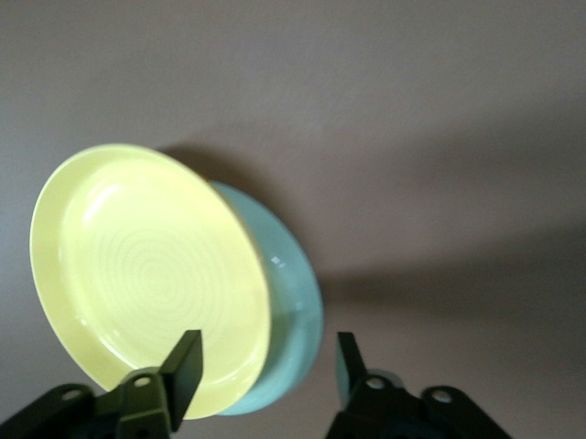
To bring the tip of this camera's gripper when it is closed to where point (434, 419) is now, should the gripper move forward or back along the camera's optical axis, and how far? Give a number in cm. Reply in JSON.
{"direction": "back", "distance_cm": 6.7}

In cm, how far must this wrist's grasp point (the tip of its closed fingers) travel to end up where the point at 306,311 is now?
5.5

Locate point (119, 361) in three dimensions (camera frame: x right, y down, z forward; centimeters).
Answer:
(-13.3, 10.7, 26.7)

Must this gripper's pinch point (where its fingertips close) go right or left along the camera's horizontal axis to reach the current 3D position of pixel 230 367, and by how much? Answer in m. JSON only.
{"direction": "left", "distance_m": 0.031}

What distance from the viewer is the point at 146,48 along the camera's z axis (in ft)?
0.721

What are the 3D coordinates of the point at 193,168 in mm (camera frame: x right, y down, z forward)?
(-66, -34, 229)

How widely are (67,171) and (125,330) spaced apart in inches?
4.86

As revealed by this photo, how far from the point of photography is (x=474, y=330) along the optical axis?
7.69 inches

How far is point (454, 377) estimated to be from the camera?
20.6 centimetres

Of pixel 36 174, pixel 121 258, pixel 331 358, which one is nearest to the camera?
pixel 331 358

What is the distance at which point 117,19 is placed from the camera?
221mm

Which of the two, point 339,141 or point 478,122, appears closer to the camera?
point 478,122

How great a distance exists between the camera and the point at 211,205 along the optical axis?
0.214 m

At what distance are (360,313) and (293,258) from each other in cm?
5.3

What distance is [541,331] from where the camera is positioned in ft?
0.604

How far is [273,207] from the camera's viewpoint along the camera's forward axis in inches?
8.57

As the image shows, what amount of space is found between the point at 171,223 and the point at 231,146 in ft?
0.209

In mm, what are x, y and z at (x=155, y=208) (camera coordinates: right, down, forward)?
(-92, -8, 231)

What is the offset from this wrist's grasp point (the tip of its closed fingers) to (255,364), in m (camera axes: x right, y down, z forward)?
(-0.014, 0.028, 0.051)

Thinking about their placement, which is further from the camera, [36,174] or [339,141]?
[36,174]

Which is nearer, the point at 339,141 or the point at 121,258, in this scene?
the point at 339,141

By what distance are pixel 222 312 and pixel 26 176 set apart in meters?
0.200

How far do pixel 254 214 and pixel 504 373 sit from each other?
0.169 metres

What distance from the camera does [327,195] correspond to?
0.671 ft

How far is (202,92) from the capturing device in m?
0.214

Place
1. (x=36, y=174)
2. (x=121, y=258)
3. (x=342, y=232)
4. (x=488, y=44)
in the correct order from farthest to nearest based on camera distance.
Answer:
(x=36, y=174) > (x=121, y=258) > (x=342, y=232) > (x=488, y=44)

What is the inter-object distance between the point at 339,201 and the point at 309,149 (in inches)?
1.35
